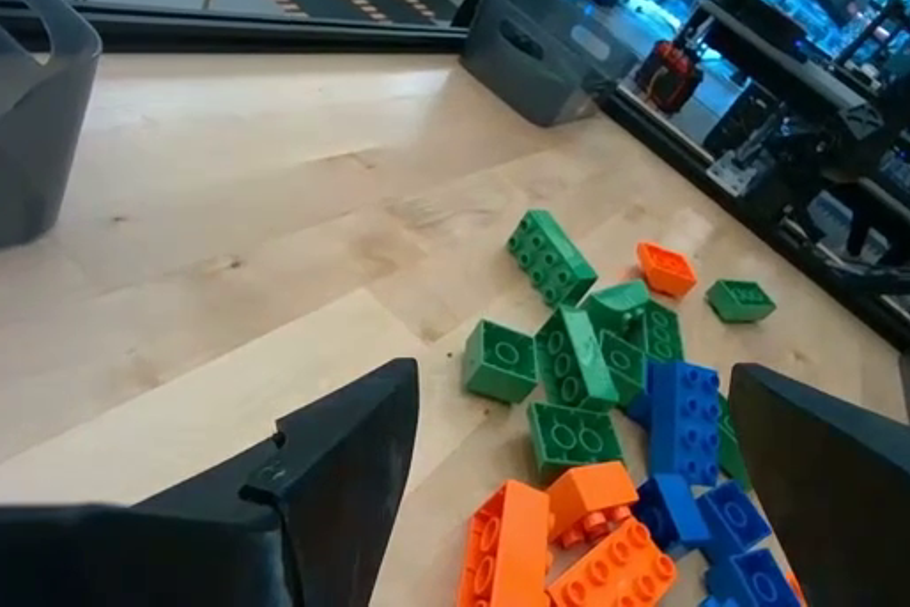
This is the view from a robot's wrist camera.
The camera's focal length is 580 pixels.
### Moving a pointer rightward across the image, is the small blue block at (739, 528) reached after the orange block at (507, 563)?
yes

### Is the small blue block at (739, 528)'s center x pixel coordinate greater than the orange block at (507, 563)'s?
yes

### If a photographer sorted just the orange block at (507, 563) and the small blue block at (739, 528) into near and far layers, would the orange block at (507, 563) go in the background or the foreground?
the foreground

